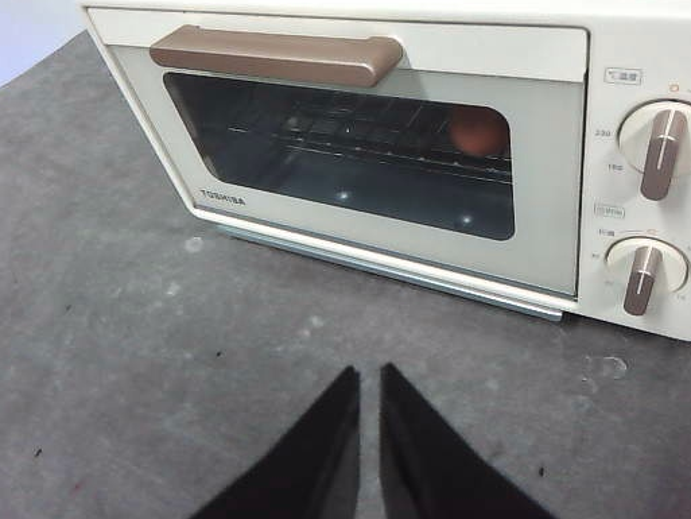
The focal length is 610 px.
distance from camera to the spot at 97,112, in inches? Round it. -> It's 27 inches away.
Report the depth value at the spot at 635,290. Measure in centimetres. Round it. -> Roughly 28 centimetres.
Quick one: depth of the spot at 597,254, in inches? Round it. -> It's 12 inches away.
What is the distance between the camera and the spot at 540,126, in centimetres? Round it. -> The spot at 540,126 sits about 26 centimetres away.
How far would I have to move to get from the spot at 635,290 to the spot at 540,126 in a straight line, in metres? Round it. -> About 0.09 metres, straight-line.
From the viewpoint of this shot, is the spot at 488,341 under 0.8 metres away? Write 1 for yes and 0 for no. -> 1
